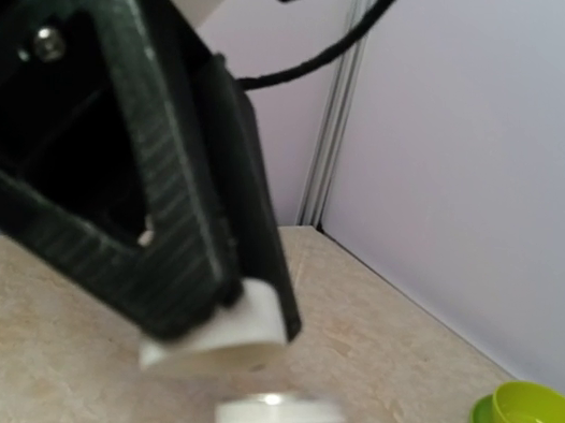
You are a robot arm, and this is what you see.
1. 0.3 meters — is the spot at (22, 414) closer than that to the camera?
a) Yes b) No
b
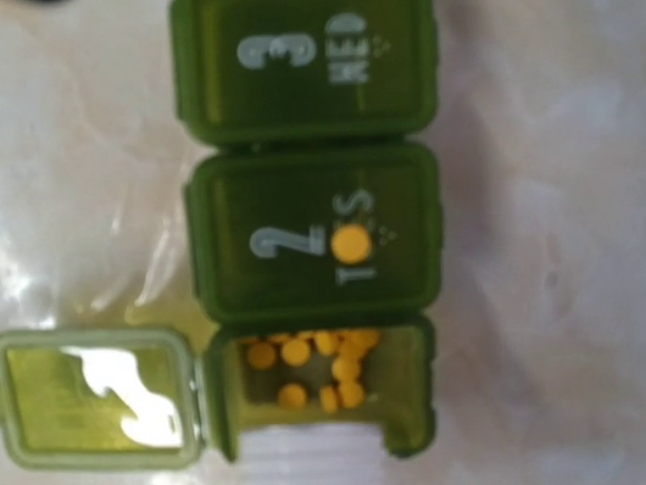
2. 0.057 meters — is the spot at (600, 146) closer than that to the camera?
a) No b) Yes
a
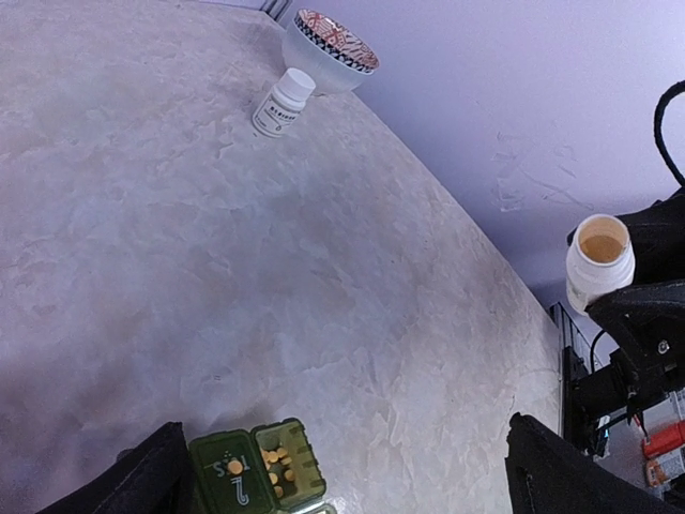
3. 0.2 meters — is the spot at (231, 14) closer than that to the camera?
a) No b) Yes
a
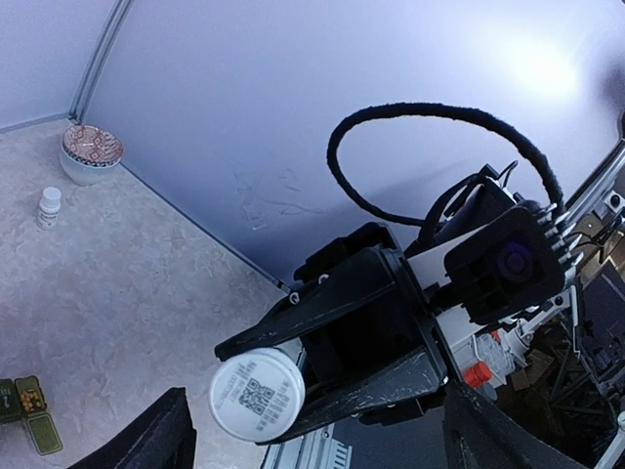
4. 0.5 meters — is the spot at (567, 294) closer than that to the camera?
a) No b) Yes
a
